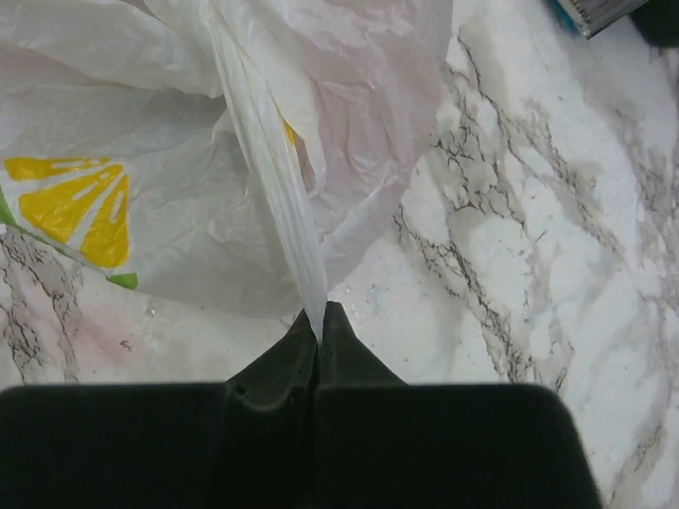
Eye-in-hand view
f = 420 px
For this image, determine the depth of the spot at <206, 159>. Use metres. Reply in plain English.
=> From the viewpoint of this photo, the spot at <206, 159> is 0.149m away.
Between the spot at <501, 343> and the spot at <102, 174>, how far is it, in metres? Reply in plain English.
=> Taking depth into account, the spot at <102, 174> and the spot at <501, 343> are 0.245m apart.
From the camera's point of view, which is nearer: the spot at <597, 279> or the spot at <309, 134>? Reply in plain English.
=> Comparing the spot at <597, 279> and the spot at <309, 134>, the smaller distance from the camera belongs to the spot at <309, 134>.
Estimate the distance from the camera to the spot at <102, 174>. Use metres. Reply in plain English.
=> The spot at <102, 174> sits 0.152m from the camera.
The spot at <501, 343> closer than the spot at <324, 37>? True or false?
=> false
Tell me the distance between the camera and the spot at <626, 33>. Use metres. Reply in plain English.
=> The scene depth at the spot at <626, 33> is 0.269m.
